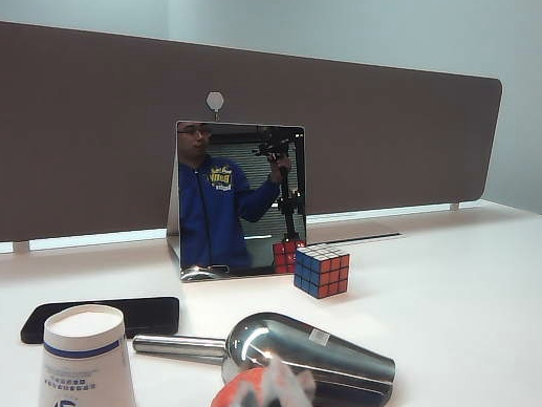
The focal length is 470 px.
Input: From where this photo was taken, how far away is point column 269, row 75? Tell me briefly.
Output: Somewhere near 90.0 cm.
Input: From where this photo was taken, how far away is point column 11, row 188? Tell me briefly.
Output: Somewhere near 74.3 cm.
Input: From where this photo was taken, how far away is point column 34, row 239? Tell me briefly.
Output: Somewhere near 77.8 cm.
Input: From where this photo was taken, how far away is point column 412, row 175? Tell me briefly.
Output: Somewhere near 114.1 cm.
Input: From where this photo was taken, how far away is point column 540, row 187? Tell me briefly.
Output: Somewhere near 135.1 cm.
